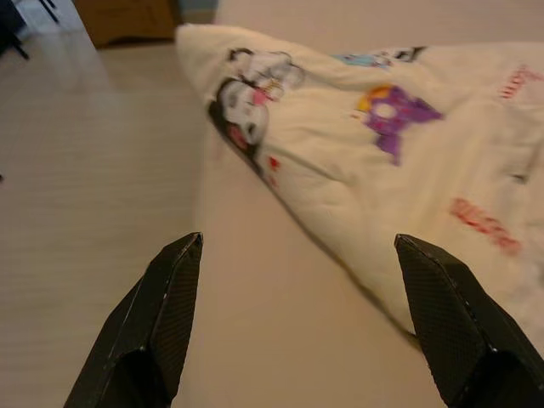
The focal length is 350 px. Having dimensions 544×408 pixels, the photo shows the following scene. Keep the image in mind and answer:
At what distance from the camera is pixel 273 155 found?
0.514m

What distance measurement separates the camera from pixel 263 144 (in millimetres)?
522

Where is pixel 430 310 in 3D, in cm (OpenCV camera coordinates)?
(4.1, 2.8, 9.0)

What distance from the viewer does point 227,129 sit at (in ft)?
1.978

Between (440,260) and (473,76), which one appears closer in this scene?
(440,260)

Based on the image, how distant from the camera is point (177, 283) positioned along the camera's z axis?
8.5cm

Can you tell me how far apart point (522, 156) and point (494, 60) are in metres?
0.271

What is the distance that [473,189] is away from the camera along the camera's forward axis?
1.298 ft

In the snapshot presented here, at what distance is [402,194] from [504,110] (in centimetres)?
19.8

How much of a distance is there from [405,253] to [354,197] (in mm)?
349

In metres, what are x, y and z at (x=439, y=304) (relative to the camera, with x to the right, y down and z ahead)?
(0.041, 0.026, 0.086)

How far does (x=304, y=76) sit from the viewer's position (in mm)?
530

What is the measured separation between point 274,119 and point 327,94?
0.290 ft

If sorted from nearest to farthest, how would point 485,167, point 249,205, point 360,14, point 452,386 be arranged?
point 452,386 → point 485,167 → point 249,205 → point 360,14

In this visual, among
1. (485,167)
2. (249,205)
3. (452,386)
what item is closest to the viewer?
(452,386)

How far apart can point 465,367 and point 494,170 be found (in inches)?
16.14

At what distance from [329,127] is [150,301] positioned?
1.480 ft

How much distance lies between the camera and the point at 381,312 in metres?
0.453

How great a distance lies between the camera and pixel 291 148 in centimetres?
49.4

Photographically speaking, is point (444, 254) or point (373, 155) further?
point (373, 155)

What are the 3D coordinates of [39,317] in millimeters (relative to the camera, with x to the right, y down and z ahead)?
(-596, 298, 888)

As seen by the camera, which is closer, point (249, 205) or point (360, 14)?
point (249, 205)

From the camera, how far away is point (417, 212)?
41.5cm
